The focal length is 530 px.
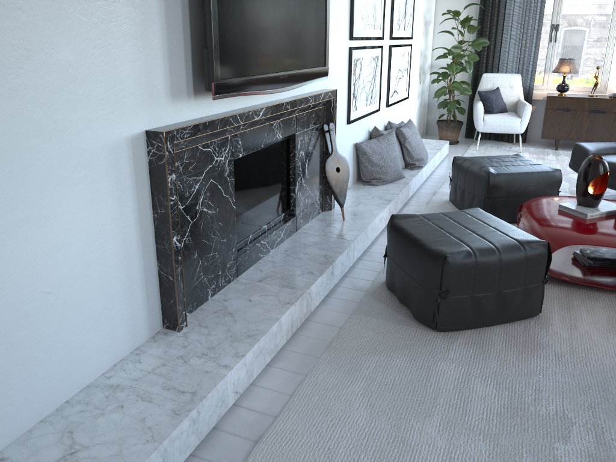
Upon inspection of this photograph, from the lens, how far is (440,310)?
2.28 metres

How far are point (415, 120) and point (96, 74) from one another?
185 inches

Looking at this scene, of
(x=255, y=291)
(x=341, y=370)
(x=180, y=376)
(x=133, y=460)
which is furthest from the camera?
(x=255, y=291)

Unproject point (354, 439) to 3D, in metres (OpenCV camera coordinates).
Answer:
(0.15, 0.73, 1.70)

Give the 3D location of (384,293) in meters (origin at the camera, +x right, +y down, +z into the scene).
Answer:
(0.38, 0.42, 2.67)

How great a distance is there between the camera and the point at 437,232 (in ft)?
8.04

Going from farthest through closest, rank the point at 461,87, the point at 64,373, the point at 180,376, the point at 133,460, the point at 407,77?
the point at 461,87 → the point at 407,77 → the point at 180,376 → the point at 64,373 → the point at 133,460

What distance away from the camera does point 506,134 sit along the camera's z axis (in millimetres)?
6504

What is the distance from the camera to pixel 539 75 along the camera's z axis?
250 inches

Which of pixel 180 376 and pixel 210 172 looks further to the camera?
pixel 210 172

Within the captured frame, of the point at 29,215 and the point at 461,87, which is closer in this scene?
the point at 29,215

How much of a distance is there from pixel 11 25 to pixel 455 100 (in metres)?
5.67

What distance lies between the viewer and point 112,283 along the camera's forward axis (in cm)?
177

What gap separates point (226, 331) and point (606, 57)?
230 inches

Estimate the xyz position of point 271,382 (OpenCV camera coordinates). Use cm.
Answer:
(-14, 64, 198)

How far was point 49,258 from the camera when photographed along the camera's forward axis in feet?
4.97

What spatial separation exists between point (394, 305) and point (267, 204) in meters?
0.82

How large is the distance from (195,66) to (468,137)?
5332 mm

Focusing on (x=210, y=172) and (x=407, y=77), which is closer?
(x=210, y=172)

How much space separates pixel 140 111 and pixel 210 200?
1.71 ft

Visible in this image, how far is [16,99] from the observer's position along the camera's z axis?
4.45 feet

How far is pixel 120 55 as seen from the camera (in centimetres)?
167

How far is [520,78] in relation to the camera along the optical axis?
620 cm
